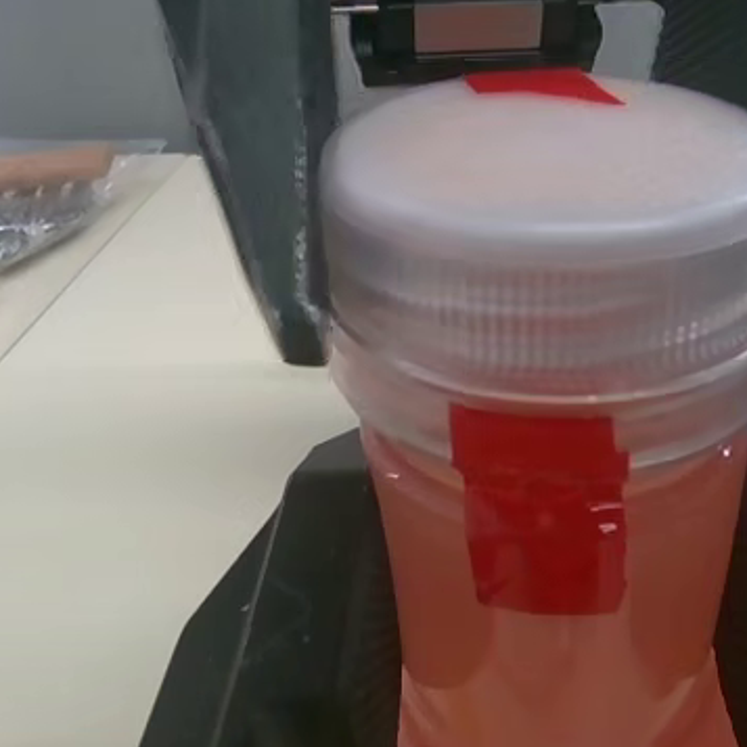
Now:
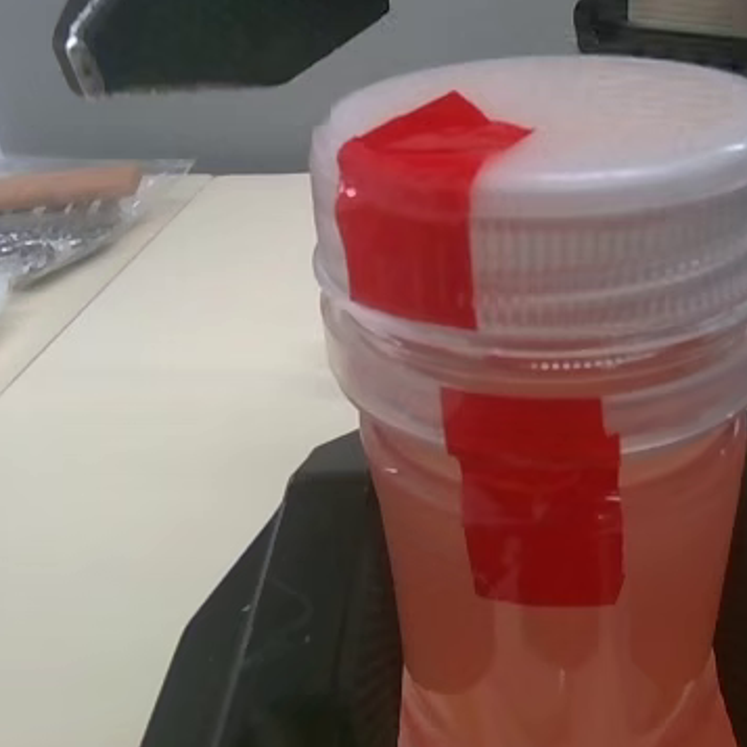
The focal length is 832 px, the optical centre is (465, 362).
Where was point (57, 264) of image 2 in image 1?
[30, 250]
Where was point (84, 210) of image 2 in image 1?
[56, 193]
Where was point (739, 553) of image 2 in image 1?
on the gripper
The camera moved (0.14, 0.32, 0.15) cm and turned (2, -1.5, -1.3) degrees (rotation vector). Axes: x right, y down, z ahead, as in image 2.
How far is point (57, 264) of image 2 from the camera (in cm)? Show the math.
Same point in image 1: (30, 250)
Lens distortion: small
With the camera's turn undone = (30, 250) rotated by (-2, 1.5, 1.3) degrees = (61, 271)
Disparity in y = 271 − 264 = 7 px, too small to triangulate
Depth by eye ≈ 48.1 cm
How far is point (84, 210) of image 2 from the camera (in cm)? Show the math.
Same point in image 1: (56, 193)
Lens distortion: small
With the camera's turn undone = (56, 193) rotated by (-2, 1.5, 1.3) degrees = (89, 216)
Disparity in y = 216 − 210 = 6 px, too small to triangulate
Depth by eye ≈ 52.1 cm
